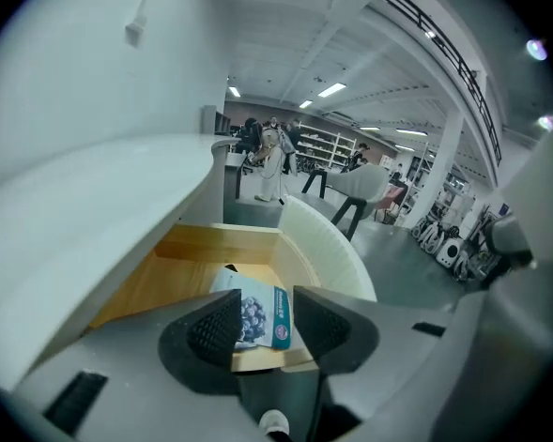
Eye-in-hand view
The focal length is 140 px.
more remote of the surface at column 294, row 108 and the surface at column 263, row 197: The surface at column 294, row 108
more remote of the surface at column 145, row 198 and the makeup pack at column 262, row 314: The makeup pack at column 262, row 314
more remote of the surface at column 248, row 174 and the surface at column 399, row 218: The surface at column 248, row 174
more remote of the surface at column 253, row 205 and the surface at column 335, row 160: The surface at column 335, row 160
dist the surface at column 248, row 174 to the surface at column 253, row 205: 7.4 ft
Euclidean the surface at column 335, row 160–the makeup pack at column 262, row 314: 19.0 ft
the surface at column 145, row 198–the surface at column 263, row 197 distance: 7.8 ft
